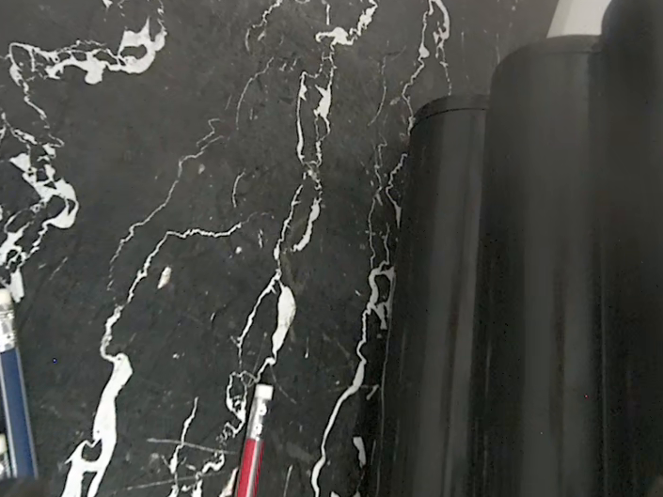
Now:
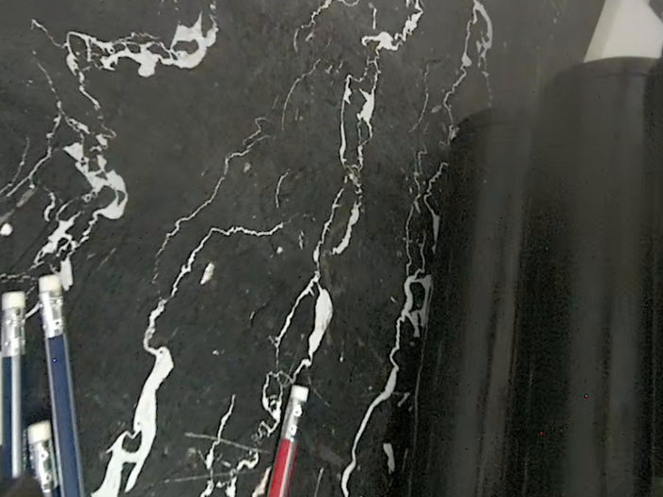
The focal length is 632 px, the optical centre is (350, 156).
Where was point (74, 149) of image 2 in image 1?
[21, 160]
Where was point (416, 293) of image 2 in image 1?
[381, 285]
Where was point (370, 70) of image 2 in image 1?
[326, 66]
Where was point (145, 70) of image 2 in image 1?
[92, 78]
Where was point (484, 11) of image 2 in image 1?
[440, 2]
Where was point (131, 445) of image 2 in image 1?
[91, 454]
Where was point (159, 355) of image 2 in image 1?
[117, 362]
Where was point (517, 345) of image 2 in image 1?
[476, 328]
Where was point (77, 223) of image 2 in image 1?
[26, 234]
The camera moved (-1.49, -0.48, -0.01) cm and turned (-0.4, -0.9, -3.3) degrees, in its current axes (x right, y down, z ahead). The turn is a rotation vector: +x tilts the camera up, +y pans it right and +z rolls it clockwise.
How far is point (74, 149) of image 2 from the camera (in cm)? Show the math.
Match in image 1: (21, 160)
Lens distortion: small
With the camera's turn undone = (21, 160) rotated by (0.4, 0.9, 3.3) degrees = (34, 137)
Disparity in x = 34 − 74 = -40 px
Pixels from centre = 34 − 350 = -316 px
Depth = (focal length × move right − pixels from centre × move ahead) / disparity = (632 × (-1.49) − (-316) × (-0.01)) / (-40) = (-941.68 − 3.16) / (-40) = -944.84 / (-40) = 23.6 cm
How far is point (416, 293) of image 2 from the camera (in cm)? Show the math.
Match in image 1: (381, 285)
Lens distortion: small, but non-square pixels can throw off triangulation
Depth by eye ≈ 30.4 cm
